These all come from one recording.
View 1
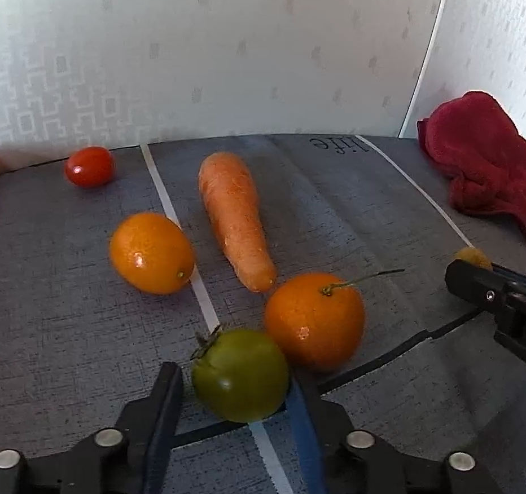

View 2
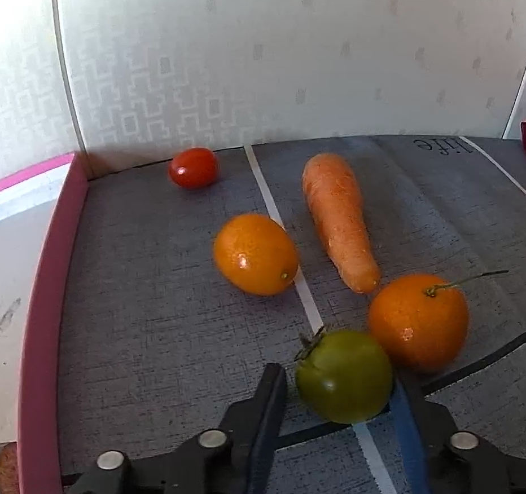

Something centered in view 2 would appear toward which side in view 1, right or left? left
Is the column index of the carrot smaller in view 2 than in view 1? no
